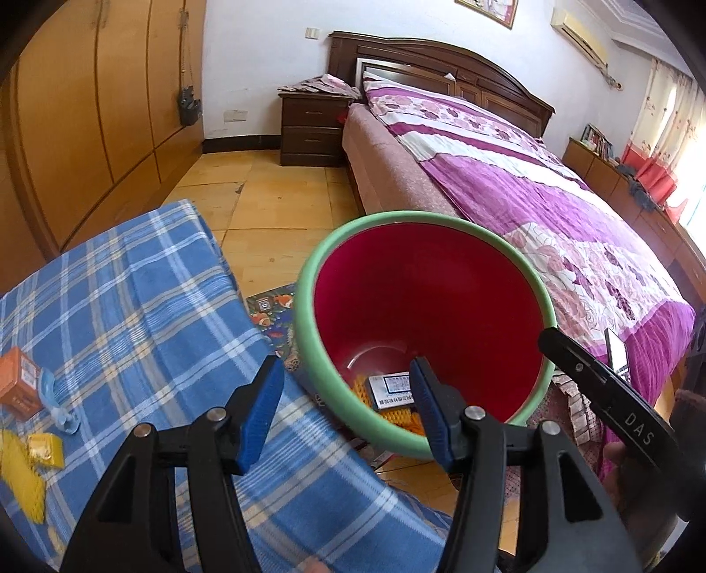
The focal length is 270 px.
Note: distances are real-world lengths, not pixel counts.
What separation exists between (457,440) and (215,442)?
70 millimetres

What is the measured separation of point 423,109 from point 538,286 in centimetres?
152.8

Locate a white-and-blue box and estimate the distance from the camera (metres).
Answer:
(391,390), 0.341 metres

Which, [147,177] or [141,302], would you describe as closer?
[141,302]

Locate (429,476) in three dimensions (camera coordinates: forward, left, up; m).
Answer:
(0.570, -0.210, -0.484)

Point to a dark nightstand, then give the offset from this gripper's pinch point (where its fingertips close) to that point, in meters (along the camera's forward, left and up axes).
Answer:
[313,128], offset (1.340, 0.222, 1.058)

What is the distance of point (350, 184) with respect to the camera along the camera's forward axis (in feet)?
5.135

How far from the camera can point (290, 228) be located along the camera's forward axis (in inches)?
47.28

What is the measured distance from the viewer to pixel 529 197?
0.665 metres

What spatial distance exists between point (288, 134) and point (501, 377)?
5.642 ft

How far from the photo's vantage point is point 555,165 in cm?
133.5

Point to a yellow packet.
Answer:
[44,448]

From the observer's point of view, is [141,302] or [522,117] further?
[522,117]

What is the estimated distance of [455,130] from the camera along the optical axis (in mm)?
1162

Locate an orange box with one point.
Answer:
[20, 384]

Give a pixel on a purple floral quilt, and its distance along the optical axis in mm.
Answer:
(552, 207), 675 mm

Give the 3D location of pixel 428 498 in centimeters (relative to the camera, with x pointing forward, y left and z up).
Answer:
(52.7, -20.4, -53.2)

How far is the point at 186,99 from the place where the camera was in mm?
1087

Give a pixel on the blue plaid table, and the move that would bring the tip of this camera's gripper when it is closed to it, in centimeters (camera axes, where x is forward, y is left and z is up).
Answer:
(133, 300), offset (6.5, 20.4, 2.7)

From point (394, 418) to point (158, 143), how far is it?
1.559 meters

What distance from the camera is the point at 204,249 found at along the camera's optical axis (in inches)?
9.94

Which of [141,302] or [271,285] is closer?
[141,302]

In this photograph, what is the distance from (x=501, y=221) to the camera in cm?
48.8
